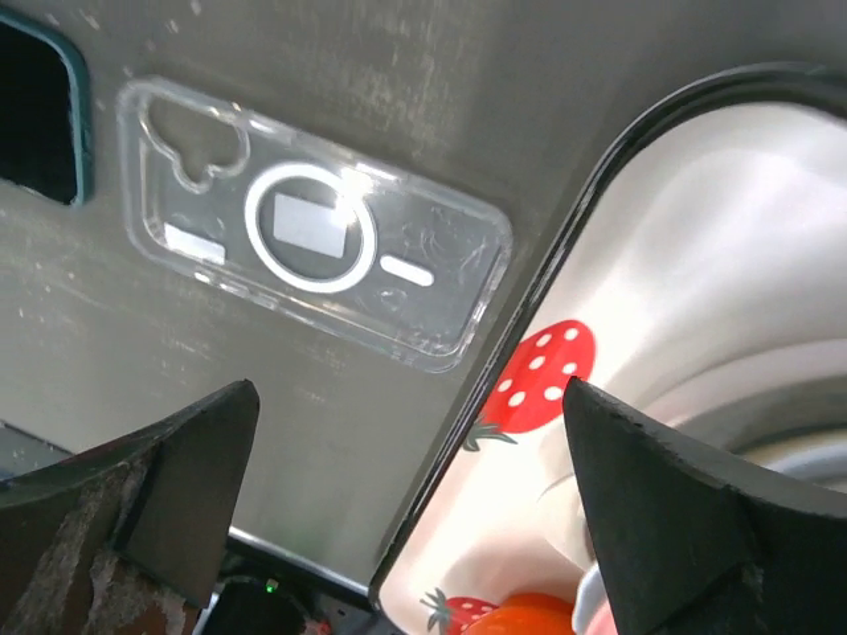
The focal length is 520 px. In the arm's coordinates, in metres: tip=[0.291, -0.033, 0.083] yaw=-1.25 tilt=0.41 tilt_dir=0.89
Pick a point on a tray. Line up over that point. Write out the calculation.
Tray: at (630, 318)
Where the gripper would land: (451, 287)
Error right in the image ≈ 0.066 m
Error up in the image ≈ 0.000 m
Image right, in the arm's axes = (cos(yaw), sin(yaw)) = (cos(-1.25), sin(-1.25)) = (0.315, -0.949)
Image up, in the arm's axes = (-sin(yaw), cos(yaw)) = (0.949, 0.315)
Move = error right × image right + error up × image up = 0.066 × (0.315, -0.949) + 0.000 × (0.949, 0.315) = (0.021, -0.063) m
New position = tip + move = (0.291, -0.033) + (0.021, -0.063) = (0.312, -0.096) m
Distance to move = √(0.021² + (-0.063)²) = 0.066 m
Lined up to begin with (within 0.02 m)? 0.066 ≥ 0.02, so no
